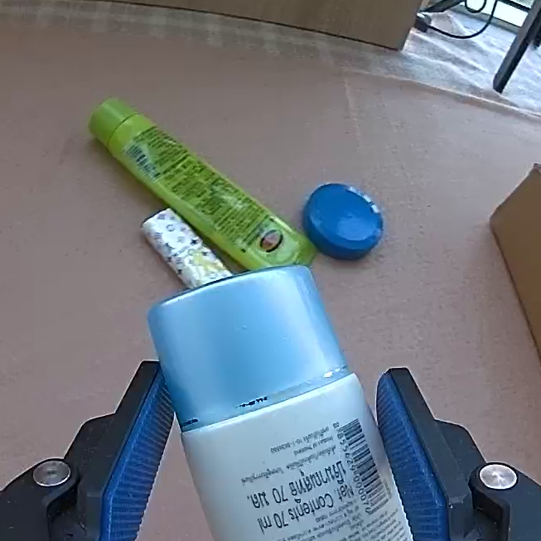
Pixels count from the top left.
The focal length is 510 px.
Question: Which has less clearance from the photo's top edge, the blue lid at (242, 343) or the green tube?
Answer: the green tube

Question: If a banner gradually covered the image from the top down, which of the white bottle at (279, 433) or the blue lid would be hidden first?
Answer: the blue lid

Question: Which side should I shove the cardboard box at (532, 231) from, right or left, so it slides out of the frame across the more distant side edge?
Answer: right

